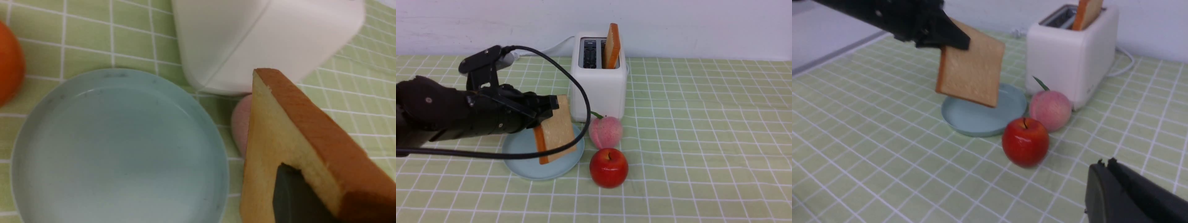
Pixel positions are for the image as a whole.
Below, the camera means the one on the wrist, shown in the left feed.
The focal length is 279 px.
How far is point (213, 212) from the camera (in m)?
0.29
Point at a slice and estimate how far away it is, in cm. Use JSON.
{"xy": [278, 130], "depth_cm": 12.1}
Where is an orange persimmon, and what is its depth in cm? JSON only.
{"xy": [10, 61], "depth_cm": 22.7}
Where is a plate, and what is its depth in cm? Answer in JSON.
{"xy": [118, 148], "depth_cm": 27.1}
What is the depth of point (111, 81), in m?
0.29
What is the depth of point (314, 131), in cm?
9.7
